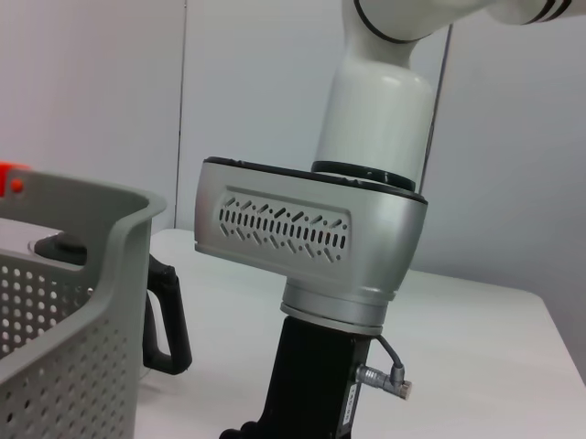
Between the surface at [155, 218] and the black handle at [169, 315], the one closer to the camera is the black handle at [169, 315].
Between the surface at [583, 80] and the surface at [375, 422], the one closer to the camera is the surface at [375, 422].
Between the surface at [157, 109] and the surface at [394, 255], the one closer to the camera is the surface at [394, 255].
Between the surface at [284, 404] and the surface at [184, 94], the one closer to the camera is the surface at [284, 404].
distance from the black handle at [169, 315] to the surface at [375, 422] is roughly 8 inches
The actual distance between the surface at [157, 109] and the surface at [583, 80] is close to 23 inches.
